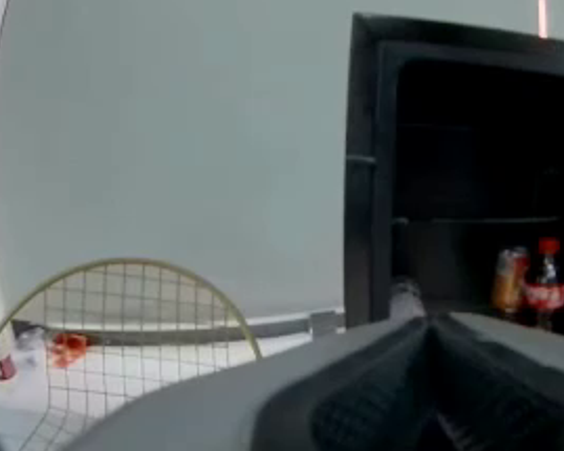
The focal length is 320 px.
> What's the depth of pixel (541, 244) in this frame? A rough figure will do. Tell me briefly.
Measured from the camera, pixel (541, 244) is 334 millimetres away.
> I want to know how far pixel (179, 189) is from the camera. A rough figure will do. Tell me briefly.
Looking through the camera, pixel (179, 189) is about 824 millimetres away.
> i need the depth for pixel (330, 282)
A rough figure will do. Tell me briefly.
Along the camera's viewing axis, pixel (330, 282) is 892 millimetres out.
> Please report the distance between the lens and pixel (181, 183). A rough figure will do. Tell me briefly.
The camera is separated from pixel (181, 183) by 821 millimetres.
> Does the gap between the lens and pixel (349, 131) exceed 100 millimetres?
yep
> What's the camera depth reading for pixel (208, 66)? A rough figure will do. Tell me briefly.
The depth of pixel (208, 66) is 760 millimetres.
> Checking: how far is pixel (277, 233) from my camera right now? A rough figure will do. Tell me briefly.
Measured from the camera, pixel (277, 233) is 858 millimetres away.
